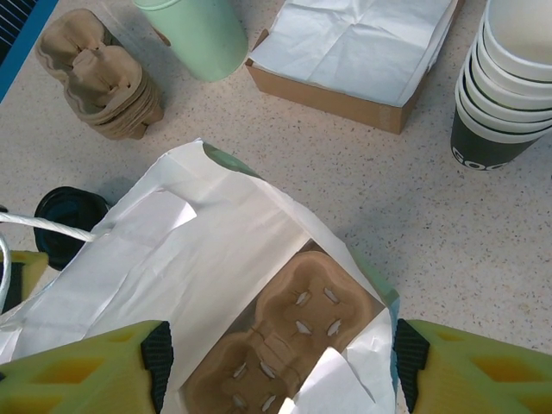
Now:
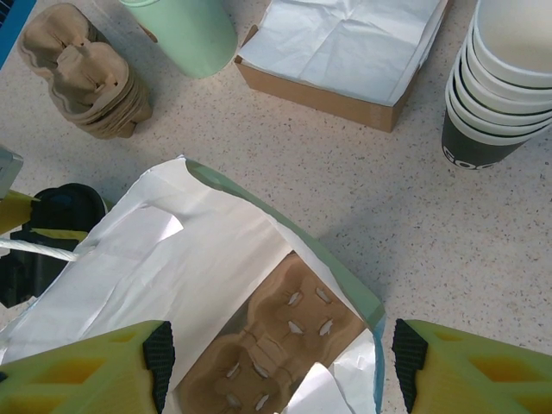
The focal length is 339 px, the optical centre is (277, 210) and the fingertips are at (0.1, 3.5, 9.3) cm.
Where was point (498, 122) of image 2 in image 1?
[509, 119]
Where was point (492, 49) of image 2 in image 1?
[502, 44]
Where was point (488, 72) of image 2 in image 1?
[499, 67]
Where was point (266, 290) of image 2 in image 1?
[274, 288]
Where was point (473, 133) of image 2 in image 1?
[483, 131]
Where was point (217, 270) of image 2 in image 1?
[228, 264]
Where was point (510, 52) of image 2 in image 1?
[521, 46]
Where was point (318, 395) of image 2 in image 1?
[331, 378]
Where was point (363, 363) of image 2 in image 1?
[378, 345]
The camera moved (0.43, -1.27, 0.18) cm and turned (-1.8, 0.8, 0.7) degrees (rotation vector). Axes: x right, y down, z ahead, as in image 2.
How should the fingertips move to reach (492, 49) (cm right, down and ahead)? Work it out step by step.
Match in image 1: (502, 44)
Lens distortion: small
Without the rotation = (502, 44) rotated by (1.8, -0.8, -0.7) degrees = (497, 29)
Parallax in y = 29 − 49 = -20 px
Pixels from centre = 29 − 210 = -181 px
Depth = (focal length × move down − pixels from centre × move ahead) / parallax = (339 × (-1.27) − (-181) × 0.18) / (-20) = (-430.53 − (-32.58)) / (-20) = -397.95 / (-20) = 19.9 cm
Right of the camera ≈ 12.8 cm
Down from the camera ≈ -9.6 cm
Offset = (right, down, depth) − fingertips = (12.8, -9.6, 19.9) − (0.1, 3.5, 9.3) = (12.7, -13.1, 10.6) cm
Is that point where the fingertips would close? no
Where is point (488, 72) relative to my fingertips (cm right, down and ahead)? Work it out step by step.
Match in image 1: (499, 67)
Lens distortion: small
Without the rotation = (499, 67) rotated by (1.8, -0.8, -0.7) degrees = (494, 53)
Parallax in y = 53 − 72 = -19 px
Pixels from centre = 53 − 210 = -157 px
Depth = (focal length × move down − pixels from centre × move ahead) / parallax = (339 × (-1.27) − (-157) × 0.18) / (-19) = (-430.53 − (-28.26)) / (-19) = -402.27 / (-19) = 21.2 cm
Right of the camera ≈ 13.4 cm
Down from the camera ≈ -8.7 cm
Offset = (right, down, depth) − fingertips = (13.4, -8.7, 21.2) − (0.1, 3.5, 9.3) = (13.3, -12.2, 11.9) cm
Is that point where the fingertips would close? no
